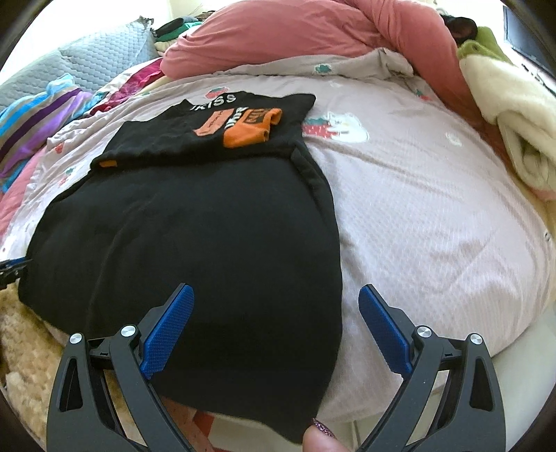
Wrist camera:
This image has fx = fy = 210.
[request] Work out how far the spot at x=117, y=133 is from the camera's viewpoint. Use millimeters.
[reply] 317mm.
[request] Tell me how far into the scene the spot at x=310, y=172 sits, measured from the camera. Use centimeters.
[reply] 18.8cm.
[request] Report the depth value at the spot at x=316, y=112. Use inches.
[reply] 11.4in.
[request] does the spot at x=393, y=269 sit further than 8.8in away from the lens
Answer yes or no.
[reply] No.
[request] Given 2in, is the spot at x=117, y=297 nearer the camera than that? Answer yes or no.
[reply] No.
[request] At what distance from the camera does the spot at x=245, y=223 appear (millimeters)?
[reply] 159mm.
